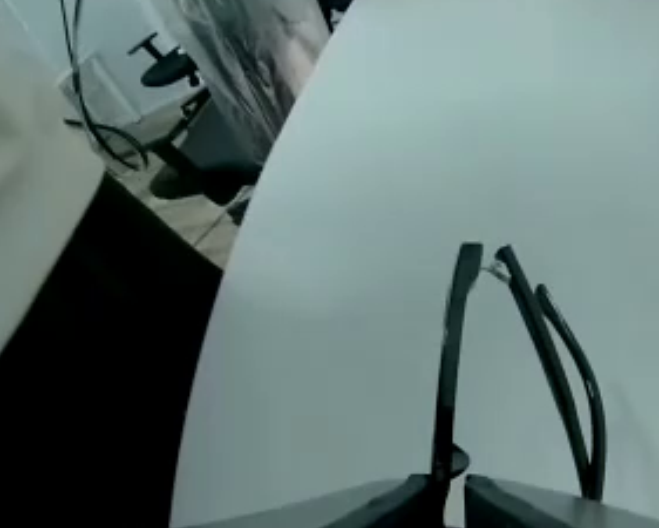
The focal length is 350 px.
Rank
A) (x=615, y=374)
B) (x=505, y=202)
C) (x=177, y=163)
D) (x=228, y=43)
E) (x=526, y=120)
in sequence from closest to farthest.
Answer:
(x=615, y=374) → (x=505, y=202) → (x=526, y=120) → (x=228, y=43) → (x=177, y=163)

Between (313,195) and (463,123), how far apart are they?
0.134m

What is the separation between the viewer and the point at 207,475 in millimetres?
189

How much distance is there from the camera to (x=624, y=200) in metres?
0.175

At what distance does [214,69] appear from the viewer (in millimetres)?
587

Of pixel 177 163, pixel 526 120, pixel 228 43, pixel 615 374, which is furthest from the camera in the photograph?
pixel 177 163

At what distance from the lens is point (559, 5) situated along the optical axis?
35.8 cm

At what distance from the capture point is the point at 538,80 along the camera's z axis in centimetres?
27.2

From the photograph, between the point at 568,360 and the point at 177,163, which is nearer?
the point at 568,360

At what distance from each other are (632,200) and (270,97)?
62.9 centimetres

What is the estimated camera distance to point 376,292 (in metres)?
0.208

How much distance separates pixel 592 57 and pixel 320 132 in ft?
0.933

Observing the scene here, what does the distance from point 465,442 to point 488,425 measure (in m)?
0.014

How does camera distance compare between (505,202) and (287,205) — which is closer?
(505,202)

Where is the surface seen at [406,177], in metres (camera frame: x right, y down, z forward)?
(0.054, -0.064, 0.253)

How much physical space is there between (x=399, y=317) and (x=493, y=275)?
0.193 ft

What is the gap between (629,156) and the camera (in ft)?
0.630

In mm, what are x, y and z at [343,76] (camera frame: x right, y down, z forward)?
(7, -205, 379)

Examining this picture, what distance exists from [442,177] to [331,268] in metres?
0.101

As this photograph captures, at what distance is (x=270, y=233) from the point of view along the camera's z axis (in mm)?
271

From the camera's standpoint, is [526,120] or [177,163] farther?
[177,163]

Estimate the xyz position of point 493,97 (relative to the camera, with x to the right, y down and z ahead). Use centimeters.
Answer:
(13.4, -15.1, 27.6)

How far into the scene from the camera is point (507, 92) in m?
0.274
